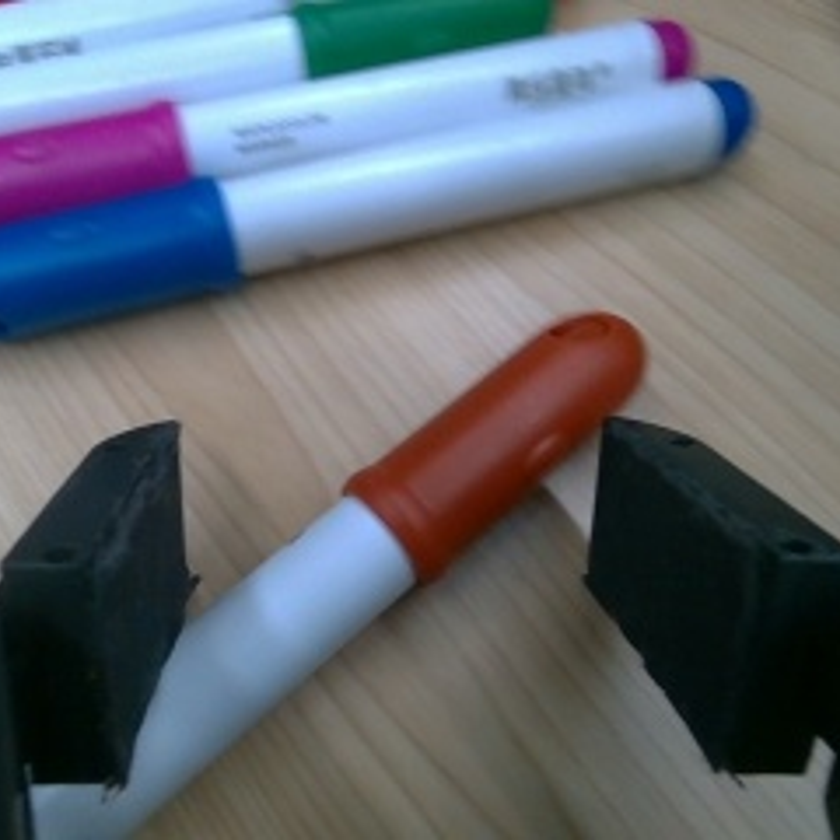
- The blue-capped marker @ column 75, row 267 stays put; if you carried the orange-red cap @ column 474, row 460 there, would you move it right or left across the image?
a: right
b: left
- b
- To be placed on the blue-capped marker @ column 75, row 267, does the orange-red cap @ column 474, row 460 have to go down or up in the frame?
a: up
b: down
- a
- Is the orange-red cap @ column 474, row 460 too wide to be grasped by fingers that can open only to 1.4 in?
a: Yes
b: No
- b
